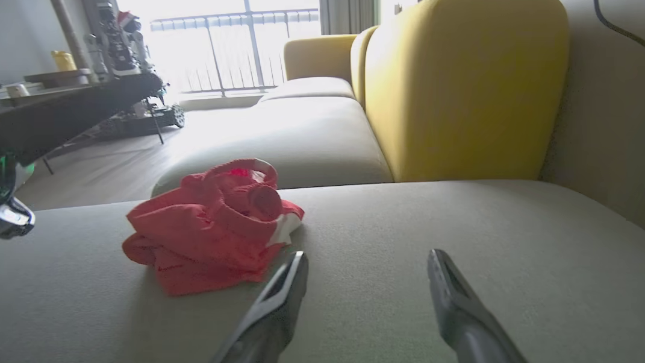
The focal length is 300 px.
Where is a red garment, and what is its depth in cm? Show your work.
Position in the image: (213, 227)
Edges: (155, 269), (278, 195)
Size in the image = √((278 - 155)² + (269 - 195)²) = 144 px
Real size ≈ 12.5 cm
Distance = focal length · real size / size in the image = 300 · 12.5 / 144 = 26.0 cm
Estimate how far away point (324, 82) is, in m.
1.939
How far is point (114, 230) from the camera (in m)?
0.383
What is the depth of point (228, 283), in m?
0.268
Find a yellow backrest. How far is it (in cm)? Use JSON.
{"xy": [467, 58], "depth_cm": 51.0}
